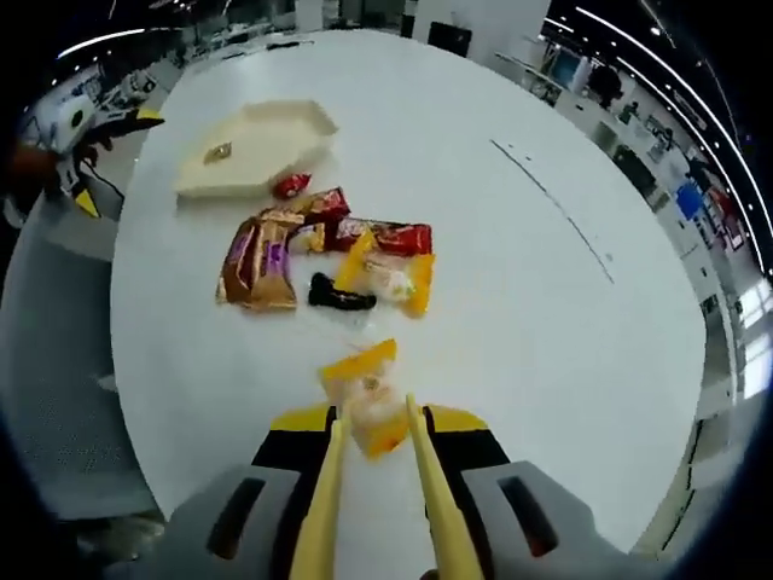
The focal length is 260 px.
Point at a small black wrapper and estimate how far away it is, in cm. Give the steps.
Location: (323, 295)
Opposite edges: (310, 288), (376, 299)
Size in pixels = √((376 - 310)² + (299 - 288)²) = 67 px
Actual size ≈ 5.0 cm
Distance = focal length · actual size / size in pixels = 260 · 5.0 / 67 = 19.4 cm
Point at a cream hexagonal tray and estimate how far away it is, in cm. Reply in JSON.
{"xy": [278, 138], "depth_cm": 27.2}
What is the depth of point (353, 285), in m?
0.18
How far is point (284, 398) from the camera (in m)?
0.16
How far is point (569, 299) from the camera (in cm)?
22.1
